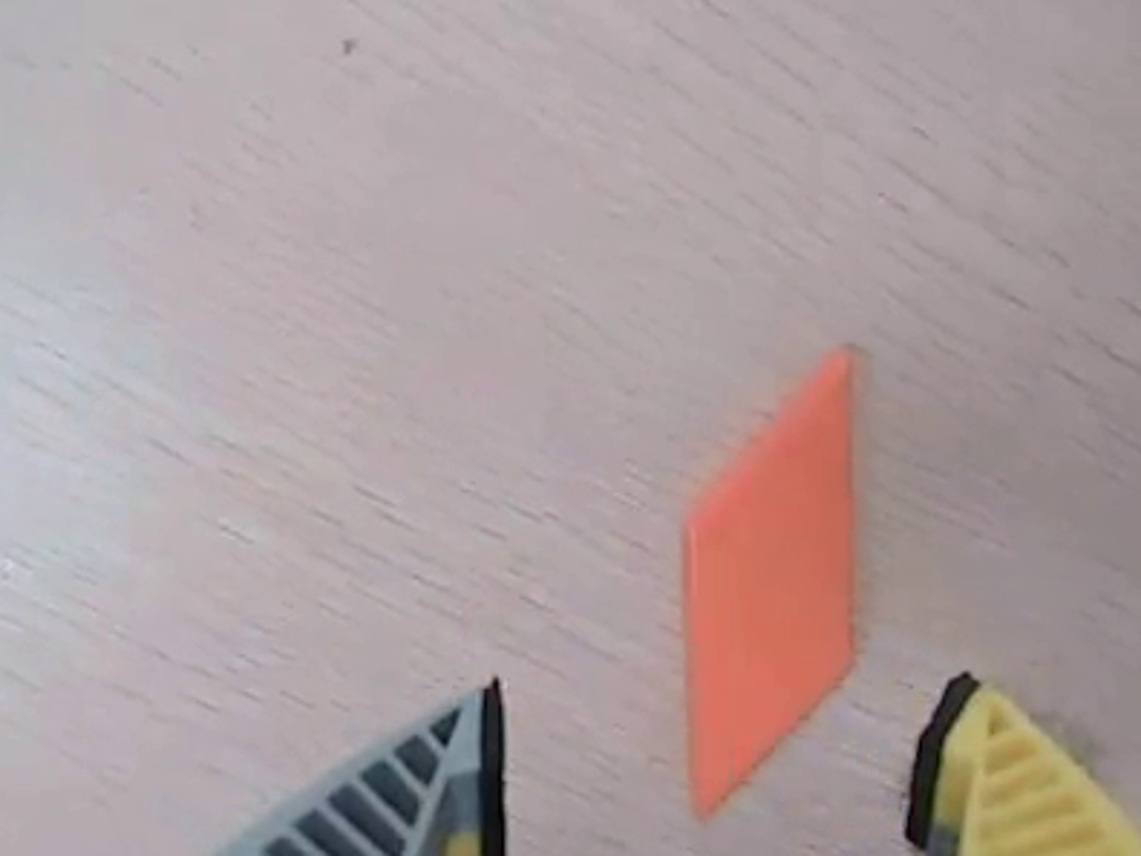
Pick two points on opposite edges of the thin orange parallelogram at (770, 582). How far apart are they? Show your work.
True span ≈ 2.6 cm
Edges: (683, 581), (856, 583)
Span in the image = √((856 - 683)² + (583 - 581)²) = 173 px
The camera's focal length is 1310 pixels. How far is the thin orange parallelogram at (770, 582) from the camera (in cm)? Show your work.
Distance = focal length × true span / span in the image = 1310 × 2.6 / 173 = 19.7 cm
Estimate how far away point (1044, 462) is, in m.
0.195
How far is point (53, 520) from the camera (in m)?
0.197
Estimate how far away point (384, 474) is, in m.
0.195
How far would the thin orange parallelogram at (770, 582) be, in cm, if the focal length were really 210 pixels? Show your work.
Distance = focal length × true span / span in the image = 210 × 2.6 / 173 = 3.2 cm
